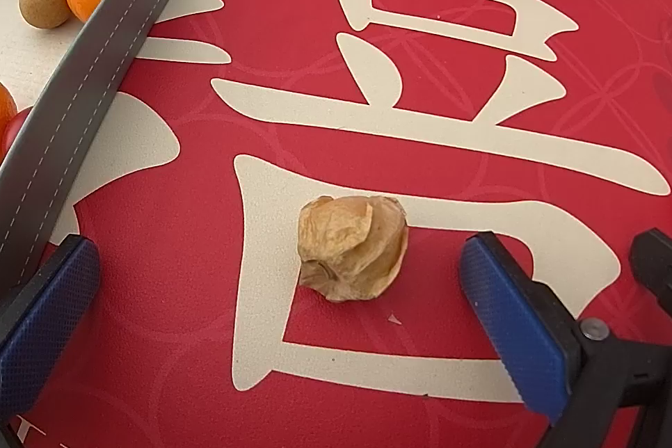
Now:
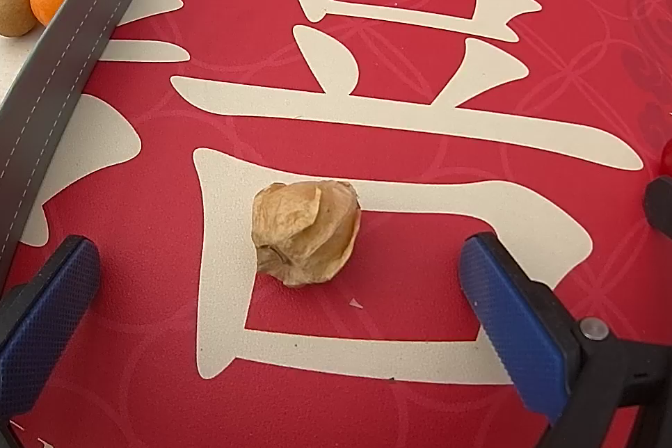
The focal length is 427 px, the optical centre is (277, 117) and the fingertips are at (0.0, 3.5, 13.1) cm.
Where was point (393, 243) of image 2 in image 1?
[432, 260]
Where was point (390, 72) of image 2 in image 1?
[433, 86]
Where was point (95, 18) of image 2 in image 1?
[135, 14]
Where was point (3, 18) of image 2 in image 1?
[36, 9]
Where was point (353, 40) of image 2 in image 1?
[396, 51]
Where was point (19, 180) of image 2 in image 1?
[52, 179]
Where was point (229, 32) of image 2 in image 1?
[271, 36]
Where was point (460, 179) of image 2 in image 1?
[499, 198]
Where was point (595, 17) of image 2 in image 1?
[629, 38]
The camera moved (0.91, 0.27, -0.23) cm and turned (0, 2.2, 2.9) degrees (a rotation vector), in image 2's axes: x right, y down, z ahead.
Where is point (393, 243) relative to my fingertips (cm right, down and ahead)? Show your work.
In image 1: (432, 260)
Lens distortion: too large to triangulate
Depth by eye ≈ 11.7 cm
Right of the camera ≈ 3.3 cm
Down from the camera ≈ 3.7 cm
From the fingertips = (right, down, depth) - fingertips = (3.3, 3.7, 11.7) - (0.0, 3.5, 13.1) = (3.3, 0.2, -1.4) cm
Would the fingertips close on that exact spot? maybe
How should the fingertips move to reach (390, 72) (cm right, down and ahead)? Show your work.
In image 1: (433, 86)
Lens distortion: too large to triangulate
Depth by eye ≈ 15.4 cm
Right of the camera = (x - centre x) × depth / focal length = (390 - 277) × 15.4 / 427 = 4.1 cm
Down from the camera = (y - centre y) × depth / focal length = (72 - 117) × 15.4 / 427 = -1.6 cm
From the fingertips = (right, down, depth) - fingertips = (4.1, -1.6, 15.4) - (0.0, 3.5, 13.1) = (4.1, -5.1, 2.3) cm
Would the fingertips close on that exact spot? no
